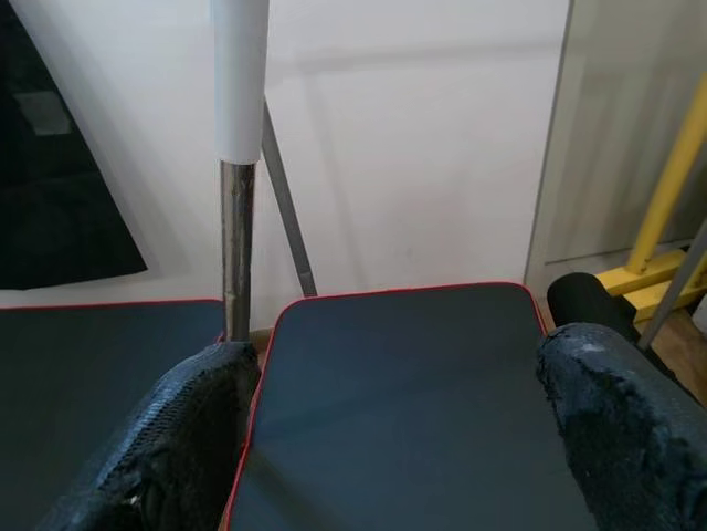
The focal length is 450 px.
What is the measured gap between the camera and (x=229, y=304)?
0.26 metres

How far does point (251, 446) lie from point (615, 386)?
0.36 m

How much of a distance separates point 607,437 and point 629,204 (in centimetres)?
104.9

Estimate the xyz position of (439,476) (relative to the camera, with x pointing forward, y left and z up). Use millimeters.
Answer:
(331, -63, -160)

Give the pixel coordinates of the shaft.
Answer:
(235, 249)

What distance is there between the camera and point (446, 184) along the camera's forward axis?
0.84m

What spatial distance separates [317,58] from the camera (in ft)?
2.10

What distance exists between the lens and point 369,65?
65.8cm

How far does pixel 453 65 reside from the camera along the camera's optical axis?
67.6cm

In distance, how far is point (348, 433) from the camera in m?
0.37

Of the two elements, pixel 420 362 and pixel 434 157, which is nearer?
pixel 420 362

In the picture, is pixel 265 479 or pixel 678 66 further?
pixel 678 66

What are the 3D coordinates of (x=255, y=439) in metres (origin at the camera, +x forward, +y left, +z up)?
(0.386, 0.085, -0.155)

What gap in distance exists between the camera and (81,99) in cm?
64.1

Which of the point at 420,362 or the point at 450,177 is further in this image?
the point at 450,177

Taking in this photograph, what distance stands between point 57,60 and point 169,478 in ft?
2.36

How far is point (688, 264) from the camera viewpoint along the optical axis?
724 mm

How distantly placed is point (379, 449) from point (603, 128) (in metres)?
0.77
